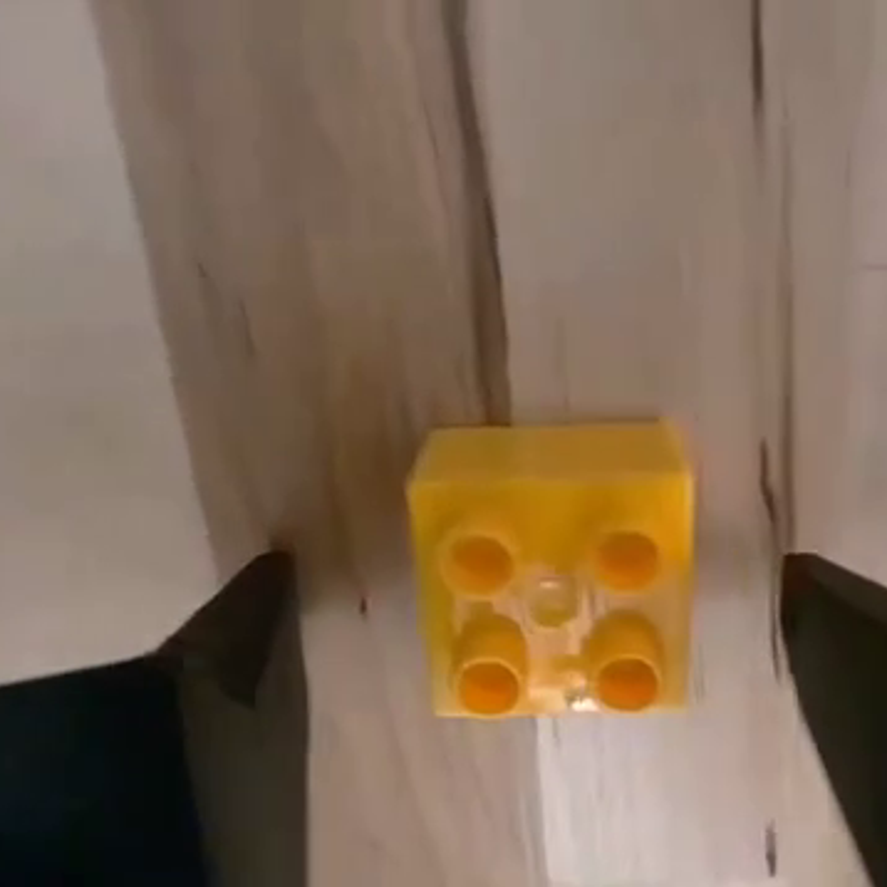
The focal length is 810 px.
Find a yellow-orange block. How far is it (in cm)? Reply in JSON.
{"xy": [548, 506], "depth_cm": 9.0}
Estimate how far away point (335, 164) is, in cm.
9.6
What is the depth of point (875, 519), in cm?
11.2
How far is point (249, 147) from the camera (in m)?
0.095
